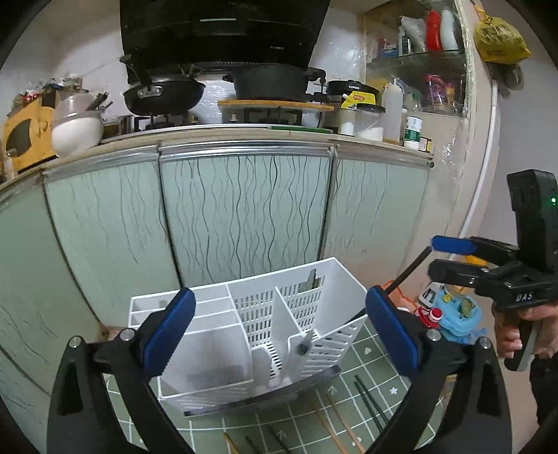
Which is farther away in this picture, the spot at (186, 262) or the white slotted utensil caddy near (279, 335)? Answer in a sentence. Between the spot at (186, 262) and the white slotted utensil caddy near (279, 335), the object deeper in the scene is the spot at (186, 262).
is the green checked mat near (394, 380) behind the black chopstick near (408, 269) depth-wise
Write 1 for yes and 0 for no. 1
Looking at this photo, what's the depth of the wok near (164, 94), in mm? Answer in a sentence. Looking through the camera, the wok near (164, 94) is about 510 millimeters away.
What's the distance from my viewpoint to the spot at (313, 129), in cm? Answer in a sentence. The distance from the camera to the spot at (313, 129) is 56.2 centimeters.
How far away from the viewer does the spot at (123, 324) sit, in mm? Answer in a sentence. The camera sees the spot at (123, 324) at a depth of 648 millimeters.
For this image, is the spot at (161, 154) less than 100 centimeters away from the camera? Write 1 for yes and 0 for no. 1
